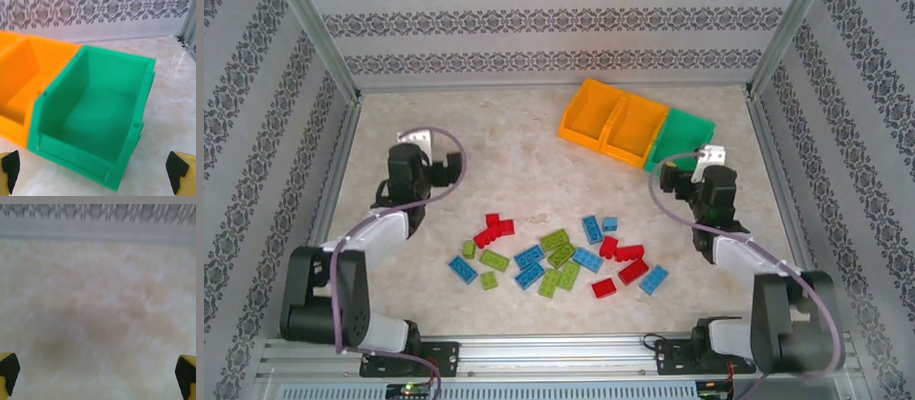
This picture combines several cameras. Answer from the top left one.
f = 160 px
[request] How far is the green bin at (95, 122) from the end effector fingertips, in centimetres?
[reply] Measured from the fingertips, the green bin at (95, 122) is 17 cm away.
